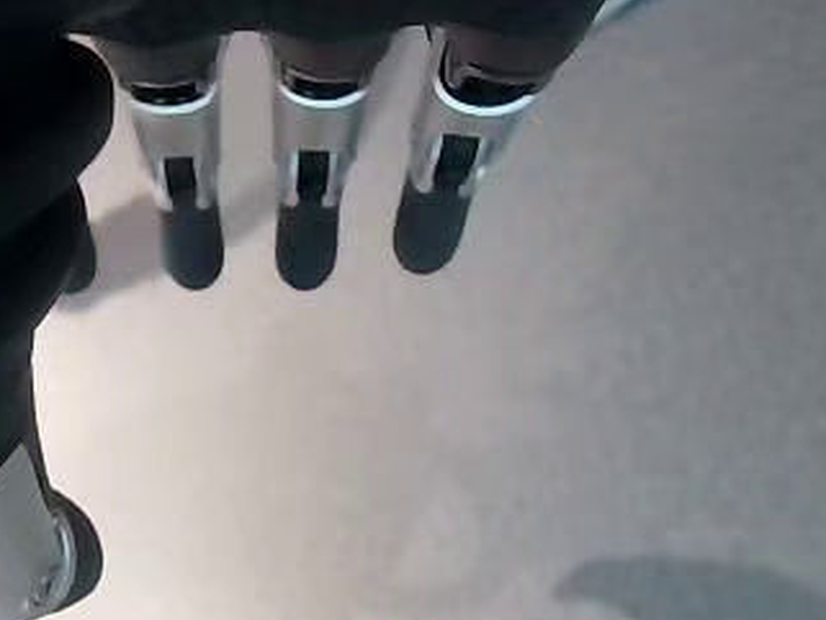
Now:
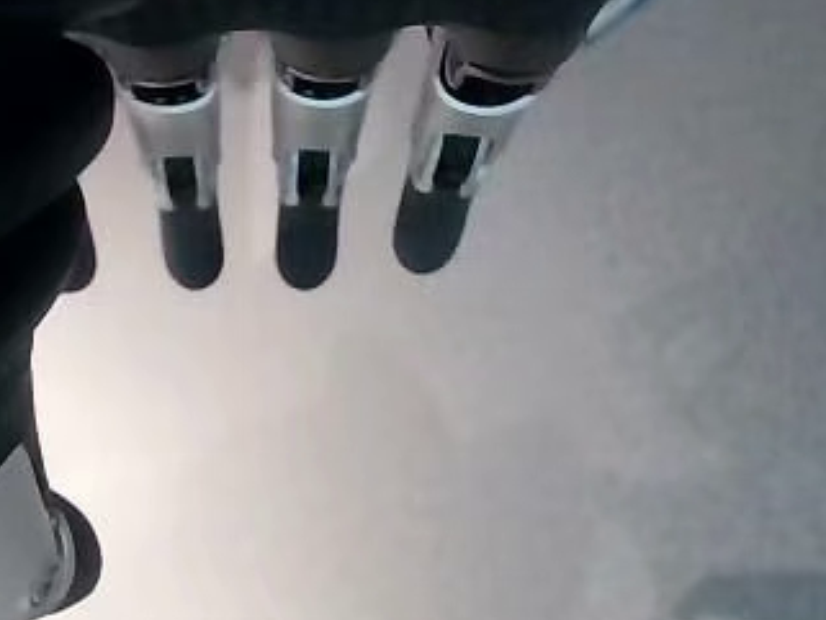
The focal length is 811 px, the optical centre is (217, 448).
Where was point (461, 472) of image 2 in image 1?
[379, 477]
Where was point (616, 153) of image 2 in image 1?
[575, 177]
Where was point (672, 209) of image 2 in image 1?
[621, 244]
